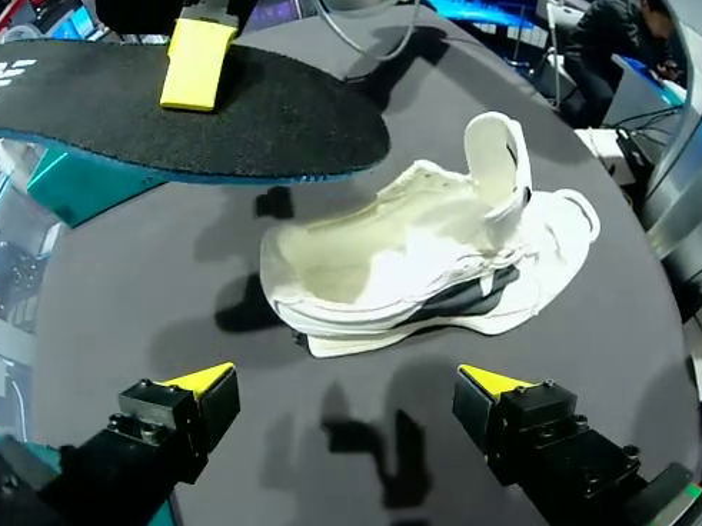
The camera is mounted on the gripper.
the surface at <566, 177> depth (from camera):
31 cm.
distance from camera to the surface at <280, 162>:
10 cm.
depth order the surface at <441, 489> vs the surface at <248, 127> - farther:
The surface at <441, 489>.
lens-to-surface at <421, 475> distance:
19 cm.
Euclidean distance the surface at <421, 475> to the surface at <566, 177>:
38 cm.
